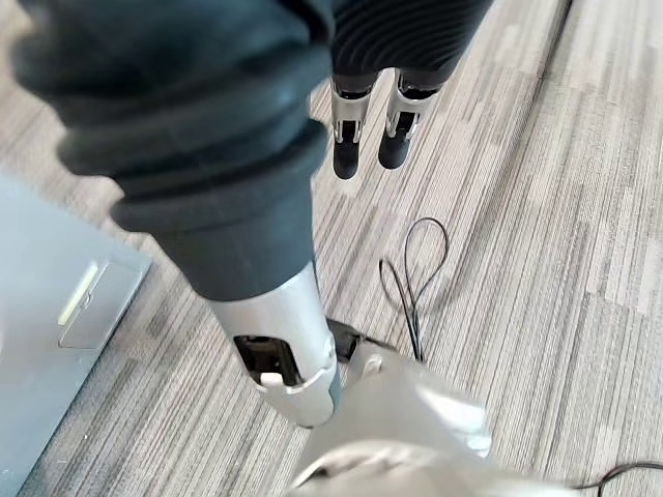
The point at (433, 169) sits 670 mm from the camera.
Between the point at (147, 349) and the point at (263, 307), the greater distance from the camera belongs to the point at (147, 349).
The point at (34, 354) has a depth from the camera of 418 mm.
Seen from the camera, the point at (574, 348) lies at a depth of 554 mm.
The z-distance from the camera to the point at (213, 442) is 525 mm.
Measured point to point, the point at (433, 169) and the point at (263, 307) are 684 mm apart.
